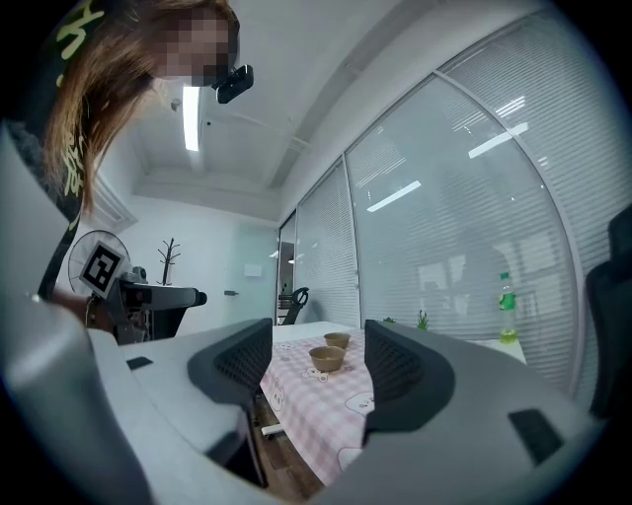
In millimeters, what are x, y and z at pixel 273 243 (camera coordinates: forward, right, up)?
(2853, -878, 105)

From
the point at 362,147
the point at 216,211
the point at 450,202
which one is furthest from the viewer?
the point at 216,211

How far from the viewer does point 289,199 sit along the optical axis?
2.616 m

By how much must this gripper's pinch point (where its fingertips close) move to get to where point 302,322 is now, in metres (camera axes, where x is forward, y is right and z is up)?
(1.486, -0.163, -0.794)

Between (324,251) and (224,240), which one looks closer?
(324,251)

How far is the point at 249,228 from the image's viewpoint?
2678mm

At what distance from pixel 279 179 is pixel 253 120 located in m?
1.667

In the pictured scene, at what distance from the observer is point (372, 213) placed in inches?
38.42

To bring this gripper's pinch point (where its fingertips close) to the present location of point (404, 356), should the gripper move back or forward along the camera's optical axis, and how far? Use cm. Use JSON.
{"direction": "back", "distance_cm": 5.1}

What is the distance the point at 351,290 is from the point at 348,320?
0.222 m

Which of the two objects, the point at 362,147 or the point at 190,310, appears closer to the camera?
the point at 362,147

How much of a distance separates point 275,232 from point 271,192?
1.003 m

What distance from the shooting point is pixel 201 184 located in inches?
93.13

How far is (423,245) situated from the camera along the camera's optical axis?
656 mm

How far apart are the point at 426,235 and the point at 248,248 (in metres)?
2.636

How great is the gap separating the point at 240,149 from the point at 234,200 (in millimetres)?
1000

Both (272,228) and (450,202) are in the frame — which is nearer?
(450,202)

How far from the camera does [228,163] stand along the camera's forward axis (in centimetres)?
250.5

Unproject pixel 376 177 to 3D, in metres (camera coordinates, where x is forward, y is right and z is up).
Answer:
(0.978, 0.432, 0.522)

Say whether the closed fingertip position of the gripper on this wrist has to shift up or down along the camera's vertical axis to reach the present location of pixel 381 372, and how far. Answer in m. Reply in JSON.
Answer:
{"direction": "down", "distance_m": 0.021}

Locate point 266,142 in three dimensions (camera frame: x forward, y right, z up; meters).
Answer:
(2.250, -0.921, 1.906)

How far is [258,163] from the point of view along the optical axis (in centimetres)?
266.0

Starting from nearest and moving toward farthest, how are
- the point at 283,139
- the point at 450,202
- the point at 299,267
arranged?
the point at 450,202 < the point at 299,267 < the point at 283,139

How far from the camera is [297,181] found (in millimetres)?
2426

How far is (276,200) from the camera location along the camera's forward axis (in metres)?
3.212

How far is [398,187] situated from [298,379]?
103.9 centimetres

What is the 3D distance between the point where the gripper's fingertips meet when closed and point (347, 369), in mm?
425
